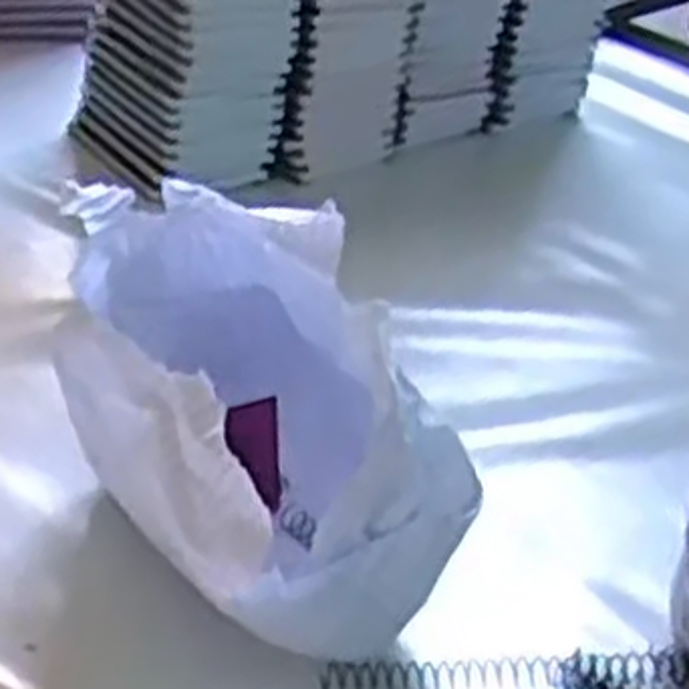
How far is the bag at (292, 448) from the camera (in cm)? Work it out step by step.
Opposite edges: (110, 185), (361, 660)
Real size ~ 23.0 cm
Size in pixels = sqrt((361 - 110)**2 + (660 - 185)**2) = 537 px
Focal length ~ 1410 px
Distance = focal length * real size / size in pixels = 1410 * 23.0 / 537 = 60.4 cm
